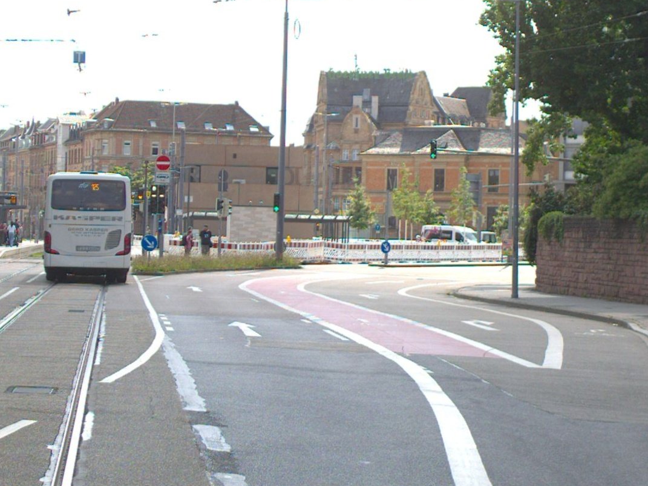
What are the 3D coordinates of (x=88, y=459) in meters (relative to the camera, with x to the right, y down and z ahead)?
(-1.58, 1.45, 13.87)

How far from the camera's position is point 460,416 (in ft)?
62.0

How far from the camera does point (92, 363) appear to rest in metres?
22.9

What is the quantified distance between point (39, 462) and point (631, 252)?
45.3 meters

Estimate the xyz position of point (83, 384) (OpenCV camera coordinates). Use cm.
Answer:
(-233, 135, 1998)

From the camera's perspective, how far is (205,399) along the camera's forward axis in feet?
61.8

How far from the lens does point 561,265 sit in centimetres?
6736

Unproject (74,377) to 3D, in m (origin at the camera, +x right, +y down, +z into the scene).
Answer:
(-2.50, 1.34, 20.71)

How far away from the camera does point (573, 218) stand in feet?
214

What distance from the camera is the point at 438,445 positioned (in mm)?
16292

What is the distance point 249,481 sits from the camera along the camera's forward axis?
13045 mm

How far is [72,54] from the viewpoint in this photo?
167ft

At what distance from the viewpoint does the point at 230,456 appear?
14.4 metres
